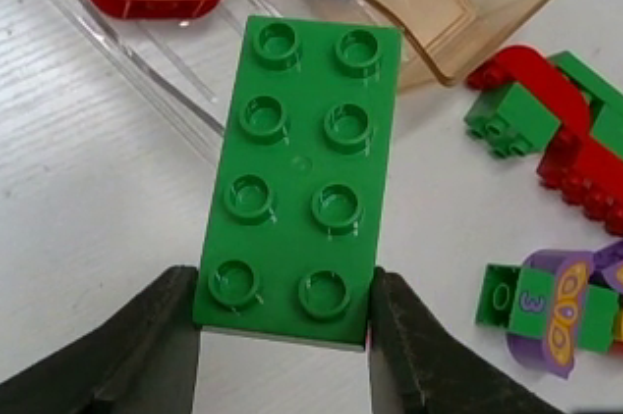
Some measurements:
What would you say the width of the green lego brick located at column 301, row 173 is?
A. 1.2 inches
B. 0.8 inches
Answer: A
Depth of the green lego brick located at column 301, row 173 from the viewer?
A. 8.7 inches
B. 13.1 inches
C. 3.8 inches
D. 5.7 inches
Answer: D
